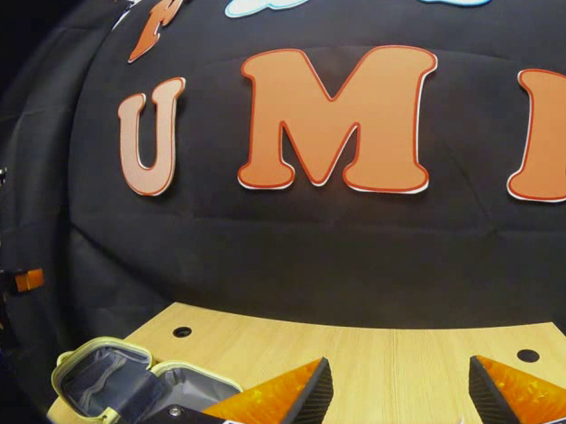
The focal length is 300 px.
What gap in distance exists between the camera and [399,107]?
45.4cm

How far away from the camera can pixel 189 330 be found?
2.354 feet

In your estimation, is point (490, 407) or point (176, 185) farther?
point (176, 185)

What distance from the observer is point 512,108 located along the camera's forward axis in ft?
1.24

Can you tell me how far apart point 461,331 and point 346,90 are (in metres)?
0.68

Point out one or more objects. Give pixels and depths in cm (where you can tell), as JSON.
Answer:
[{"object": "wooden table", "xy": [391, 353], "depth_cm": 53.2}, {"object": "suitcase", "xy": [121, 384]}]

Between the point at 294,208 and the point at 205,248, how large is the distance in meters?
0.27

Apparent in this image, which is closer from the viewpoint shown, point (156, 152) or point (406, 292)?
point (406, 292)

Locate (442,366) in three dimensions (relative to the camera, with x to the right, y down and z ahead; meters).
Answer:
(0.300, 0.368, 0.448)

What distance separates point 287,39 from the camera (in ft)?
1.61

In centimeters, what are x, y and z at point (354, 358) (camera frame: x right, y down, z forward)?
(13.1, 36.0, 53.9)

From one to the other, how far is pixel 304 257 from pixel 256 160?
0.25m

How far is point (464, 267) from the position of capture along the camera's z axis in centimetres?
50.2

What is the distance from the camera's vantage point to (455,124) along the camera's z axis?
16.97 inches

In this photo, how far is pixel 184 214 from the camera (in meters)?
0.69

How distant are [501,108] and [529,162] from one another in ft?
0.44

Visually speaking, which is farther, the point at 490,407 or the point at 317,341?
the point at 317,341

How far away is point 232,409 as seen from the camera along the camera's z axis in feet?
0.31
